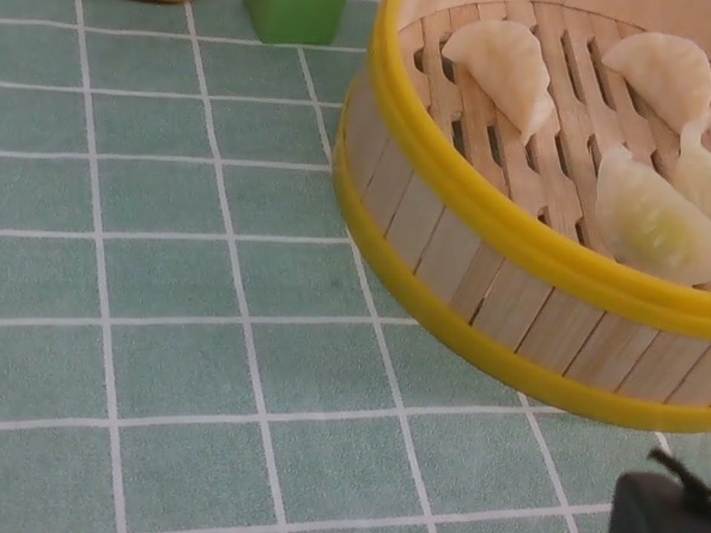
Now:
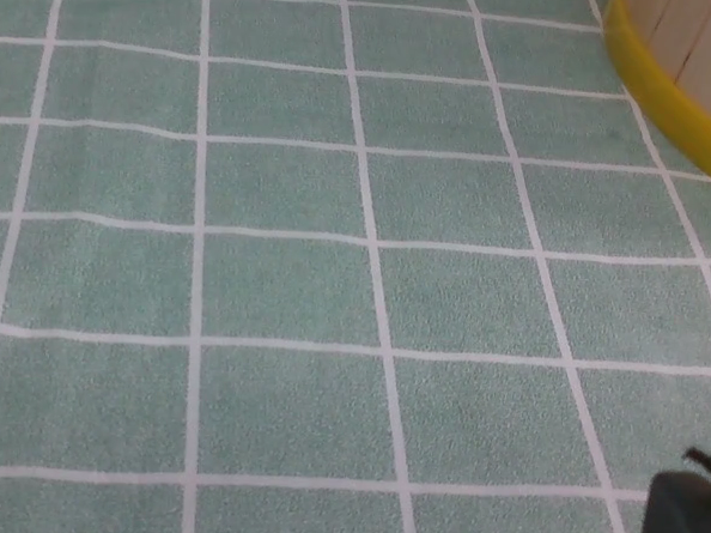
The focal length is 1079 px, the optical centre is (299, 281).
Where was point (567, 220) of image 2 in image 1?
[290, 379]
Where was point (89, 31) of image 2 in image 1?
out of view
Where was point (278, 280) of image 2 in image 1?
[24, 475]
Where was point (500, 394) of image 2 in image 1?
out of view
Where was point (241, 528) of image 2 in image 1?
out of view
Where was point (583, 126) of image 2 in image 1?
[308, 275]
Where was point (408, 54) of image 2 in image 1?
[152, 210]
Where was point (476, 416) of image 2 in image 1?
out of view
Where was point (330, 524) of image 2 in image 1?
out of view
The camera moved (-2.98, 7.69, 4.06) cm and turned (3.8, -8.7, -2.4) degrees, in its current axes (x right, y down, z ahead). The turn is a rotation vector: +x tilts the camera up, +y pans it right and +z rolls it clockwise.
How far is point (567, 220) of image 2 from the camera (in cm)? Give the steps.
Same point in image 1: (290, 379)
Lens distortion: small
With the camera's turn undone = (290, 379) rotated by (-3.8, 8.7, 2.4) degrees = (450, 456)
Shift in y = 456 - 220 = 236 px
Pixels from centre = 456 - 281 = 175 px
Depth = (focal length * move down - pixels from centre * move ahead) / shift = (1079 * 7.69 - 175 * 4.06) / 236 = (8297.51 - 710.5) / 236 = 7587.01 / 236 = 32.1 cm
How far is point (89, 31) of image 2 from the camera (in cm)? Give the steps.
Same point in image 1: out of view, so can't triangulate
Depth by eye ~ 34.9 cm
